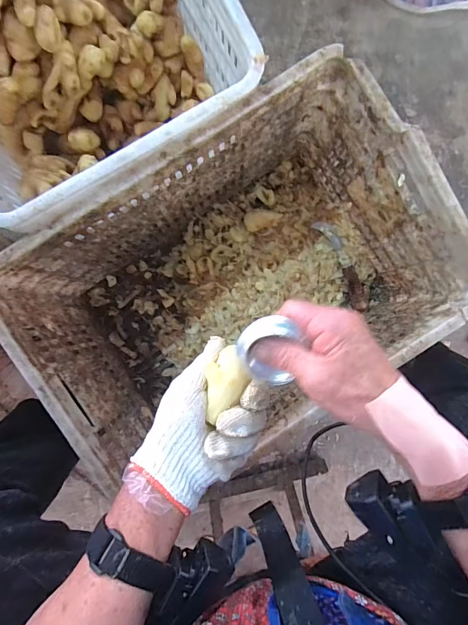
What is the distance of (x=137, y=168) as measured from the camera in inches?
16.23

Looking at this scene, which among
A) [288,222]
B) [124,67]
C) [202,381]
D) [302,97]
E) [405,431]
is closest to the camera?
[405,431]

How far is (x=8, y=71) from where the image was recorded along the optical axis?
1.672ft

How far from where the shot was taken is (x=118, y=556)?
26.0 cm

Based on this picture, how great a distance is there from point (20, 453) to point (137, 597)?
22.4cm

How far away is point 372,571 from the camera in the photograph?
0.34 meters

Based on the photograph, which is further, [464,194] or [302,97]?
[464,194]

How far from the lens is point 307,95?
46.9 centimetres

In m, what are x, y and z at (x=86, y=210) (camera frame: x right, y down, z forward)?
(-0.165, -0.114, 0.415)

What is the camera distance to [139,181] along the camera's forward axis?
16.32 inches

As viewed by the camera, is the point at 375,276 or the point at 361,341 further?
the point at 375,276

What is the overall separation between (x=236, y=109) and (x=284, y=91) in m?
0.06

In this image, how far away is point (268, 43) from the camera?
69.4 cm

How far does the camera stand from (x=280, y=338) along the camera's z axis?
274 millimetres

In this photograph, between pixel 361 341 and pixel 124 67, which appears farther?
pixel 124 67

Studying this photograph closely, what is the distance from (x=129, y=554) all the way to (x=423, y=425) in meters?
0.23

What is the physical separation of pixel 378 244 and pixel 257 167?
23.8cm

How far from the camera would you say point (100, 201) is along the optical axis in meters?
0.41

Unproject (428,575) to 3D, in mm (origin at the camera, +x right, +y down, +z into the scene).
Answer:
(172, 232, 309)

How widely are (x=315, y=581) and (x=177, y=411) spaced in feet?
0.64

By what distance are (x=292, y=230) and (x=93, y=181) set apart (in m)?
0.36

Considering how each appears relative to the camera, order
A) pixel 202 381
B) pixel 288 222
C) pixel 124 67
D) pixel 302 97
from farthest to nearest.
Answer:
pixel 288 222 → pixel 124 67 → pixel 302 97 → pixel 202 381

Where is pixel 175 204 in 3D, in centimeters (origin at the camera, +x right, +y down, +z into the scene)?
(-8.5, -15.7, 53.8)
